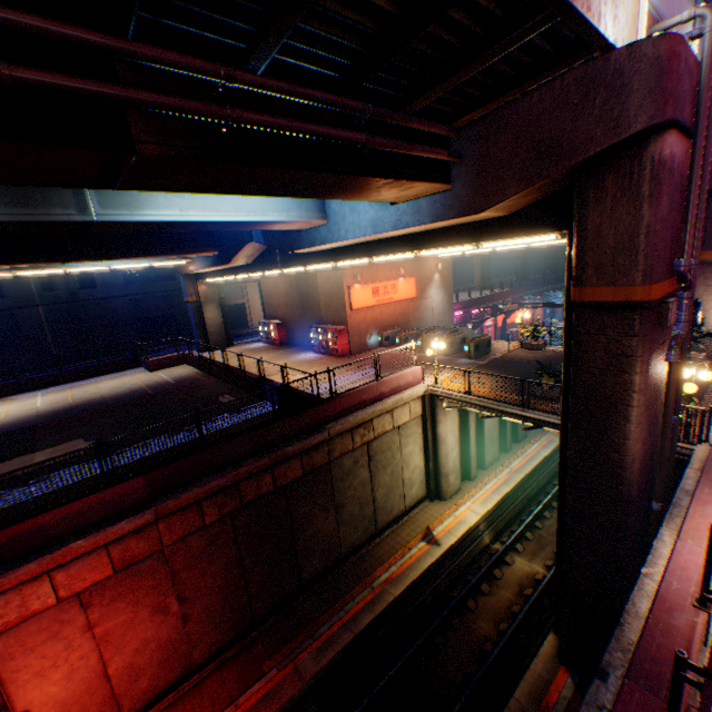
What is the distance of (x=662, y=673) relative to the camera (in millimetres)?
4227

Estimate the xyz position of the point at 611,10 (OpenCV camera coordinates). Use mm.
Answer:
(4300, -5818, 5996)

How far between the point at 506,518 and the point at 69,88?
21318mm

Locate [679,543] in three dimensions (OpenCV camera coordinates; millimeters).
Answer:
(5426, 3147, 5977)

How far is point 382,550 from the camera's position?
51.4 feet

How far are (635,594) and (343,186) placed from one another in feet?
31.1

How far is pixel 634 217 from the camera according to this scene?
275 inches

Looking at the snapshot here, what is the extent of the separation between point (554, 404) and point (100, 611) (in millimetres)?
15832

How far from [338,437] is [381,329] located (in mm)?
13556

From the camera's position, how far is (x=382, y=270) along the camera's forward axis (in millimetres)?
25828

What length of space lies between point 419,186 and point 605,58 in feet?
13.0

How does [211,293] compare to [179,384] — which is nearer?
[179,384]

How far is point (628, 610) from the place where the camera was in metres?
5.76

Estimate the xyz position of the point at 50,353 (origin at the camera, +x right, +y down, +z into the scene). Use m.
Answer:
(-28.52, -0.26, 33.25)

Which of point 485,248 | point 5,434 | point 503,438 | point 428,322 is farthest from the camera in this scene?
point 428,322

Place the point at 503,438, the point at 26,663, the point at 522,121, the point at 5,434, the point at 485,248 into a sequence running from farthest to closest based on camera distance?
the point at 485,248 → the point at 503,438 → the point at 5,434 → the point at 26,663 → the point at 522,121

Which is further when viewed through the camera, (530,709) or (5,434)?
(5,434)

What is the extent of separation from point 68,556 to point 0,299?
33.7 meters

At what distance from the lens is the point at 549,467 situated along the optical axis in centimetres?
2156

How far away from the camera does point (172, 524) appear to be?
34.2 ft

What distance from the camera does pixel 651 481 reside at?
9734mm

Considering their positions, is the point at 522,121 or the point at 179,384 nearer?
the point at 522,121

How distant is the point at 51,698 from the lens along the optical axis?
355 inches
